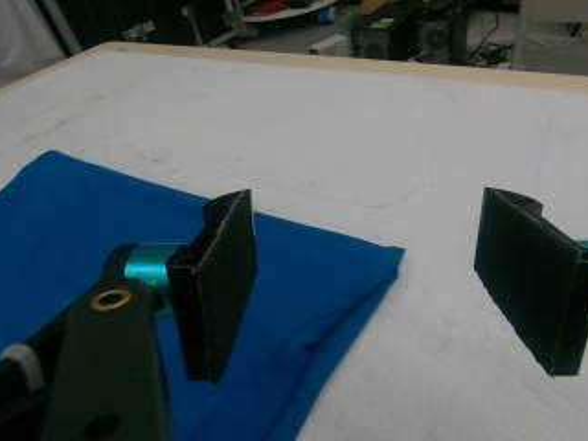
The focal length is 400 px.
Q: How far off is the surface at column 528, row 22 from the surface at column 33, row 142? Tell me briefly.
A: 1682 millimeters
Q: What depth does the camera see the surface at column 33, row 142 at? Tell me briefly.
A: Roughly 442 millimeters from the viewpoint.
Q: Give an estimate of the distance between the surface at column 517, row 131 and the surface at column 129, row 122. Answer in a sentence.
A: The distance is about 378 millimeters.
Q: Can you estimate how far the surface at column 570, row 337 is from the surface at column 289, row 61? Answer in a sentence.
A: They're about 475 millimeters apart.
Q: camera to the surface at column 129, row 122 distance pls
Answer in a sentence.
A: The surface at column 129, row 122 sits about 440 millimeters away.
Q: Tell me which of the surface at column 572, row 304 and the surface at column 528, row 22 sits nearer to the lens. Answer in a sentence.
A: The surface at column 572, row 304 sits closer.
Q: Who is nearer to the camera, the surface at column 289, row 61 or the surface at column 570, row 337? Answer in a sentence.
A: The nearer one is the surface at column 570, row 337.
